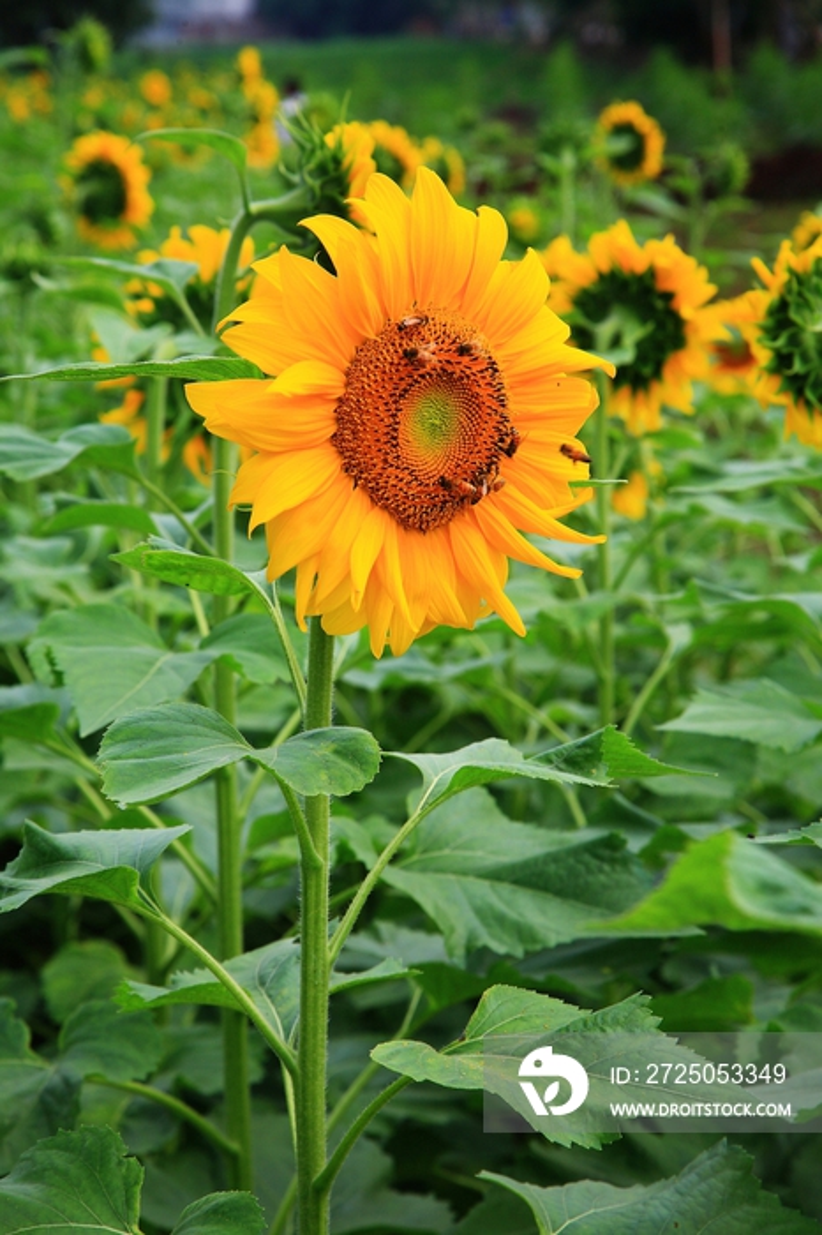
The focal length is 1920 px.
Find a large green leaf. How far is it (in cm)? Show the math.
Pixel: (535, 1029)
Endpoints: (373, 1050), (694, 1057)
Span in the image = √((694 − 373)² + (1057 − 1050)²) = 321 px
Real span ≈ 13.0 cm
Distance = focal length × real span / span in the image = 1920 × 13.0 / 321 = 77.8 cm
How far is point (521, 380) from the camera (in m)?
0.82
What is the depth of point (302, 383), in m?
0.77
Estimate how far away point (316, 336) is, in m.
0.78
